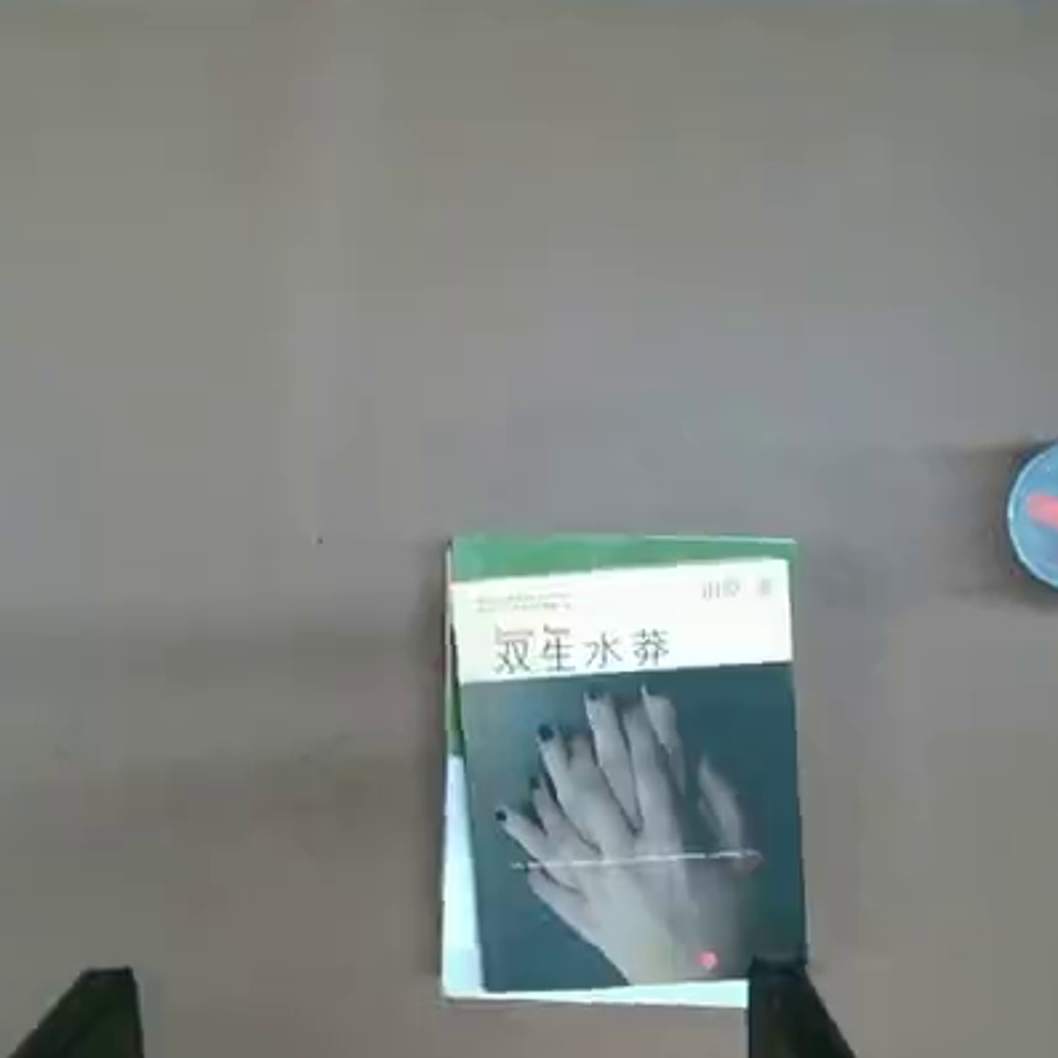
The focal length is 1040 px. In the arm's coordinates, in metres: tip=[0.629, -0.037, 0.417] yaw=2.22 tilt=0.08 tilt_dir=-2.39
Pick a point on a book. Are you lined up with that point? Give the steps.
Book: pixel (632, 790)
Going straight down, the gripper lands at: (501, 690)
Gap right in the image ≈ 0.065 m
Gap up in the image ≈ -0.050 m
Image right, in the arm's axes = (cos(yaw), sin(yaw)) = (cos(2.22), sin(2.22)) = (-0.605, 0.797)
Image up, in the arm's axes = (-sin(yaw), cos(yaw)) = (-0.797, -0.605)
Move = gap right · image right + gap up · image up = 0.065 · (-0.605, 0.797) + (-0.050) · (-0.797, -0.605) = (0.001, 0.082) m
Target = tip + move = (0.629, -0.037) + (0.001, 0.082) = (0.630, 0.045) m
Length of the move = √(0.001² + 0.082²) = 0.082 m
Lined up (within 0.02 m)? 0.082 ≥ 0.02, so no
